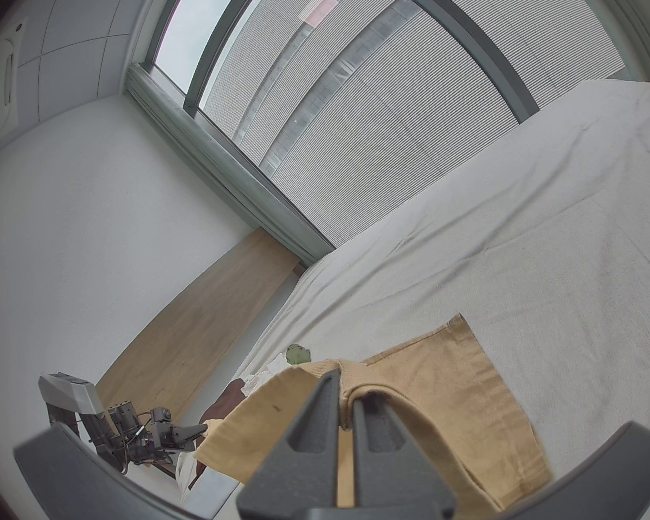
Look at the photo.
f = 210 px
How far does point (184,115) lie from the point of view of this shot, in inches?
Approximately 45.0 in.
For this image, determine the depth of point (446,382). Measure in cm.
20.0 cm.
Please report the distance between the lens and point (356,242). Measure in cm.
Maybe 106.2 cm.
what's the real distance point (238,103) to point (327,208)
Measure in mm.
926 mm
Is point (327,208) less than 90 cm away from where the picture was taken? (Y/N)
N
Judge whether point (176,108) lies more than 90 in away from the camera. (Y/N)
N
